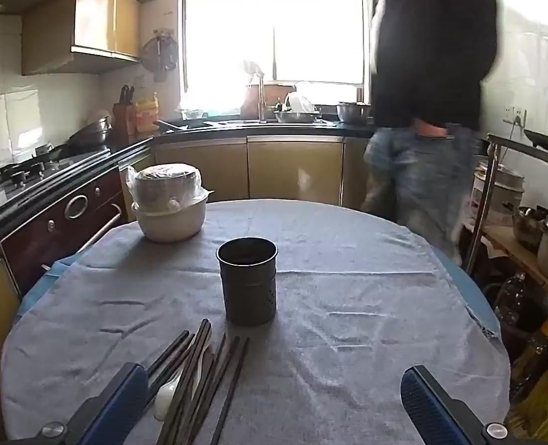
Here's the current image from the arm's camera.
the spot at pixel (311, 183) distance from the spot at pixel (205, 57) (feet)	3.7
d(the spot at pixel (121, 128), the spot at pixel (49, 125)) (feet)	1.6
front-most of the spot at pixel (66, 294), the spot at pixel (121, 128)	spot at pixel (66, 294)
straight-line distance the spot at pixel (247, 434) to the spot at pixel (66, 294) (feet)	1.4
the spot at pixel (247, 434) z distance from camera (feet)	0.8
